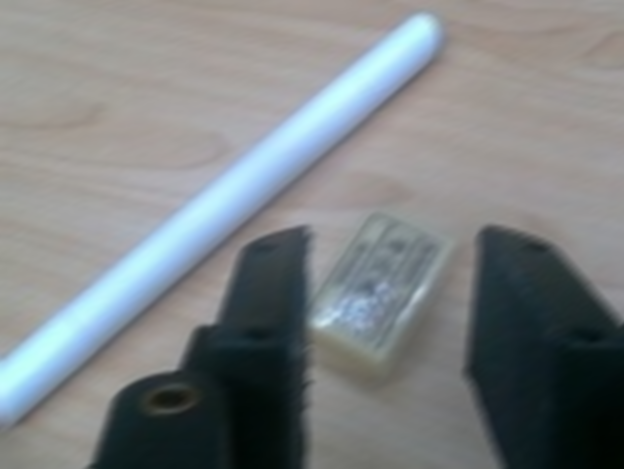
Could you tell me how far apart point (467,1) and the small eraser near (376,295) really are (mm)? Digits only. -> 102
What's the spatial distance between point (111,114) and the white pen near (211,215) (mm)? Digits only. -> 57
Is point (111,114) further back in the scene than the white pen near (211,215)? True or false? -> True.
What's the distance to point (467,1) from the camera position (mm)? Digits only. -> 203
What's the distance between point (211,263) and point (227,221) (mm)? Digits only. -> 11
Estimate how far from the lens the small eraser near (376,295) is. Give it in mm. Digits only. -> 148
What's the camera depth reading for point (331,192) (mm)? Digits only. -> 178
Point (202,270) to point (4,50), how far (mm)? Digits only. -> 110
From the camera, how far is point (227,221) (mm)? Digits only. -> 170
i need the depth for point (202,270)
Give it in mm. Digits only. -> 172
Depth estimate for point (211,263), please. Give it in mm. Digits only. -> 173
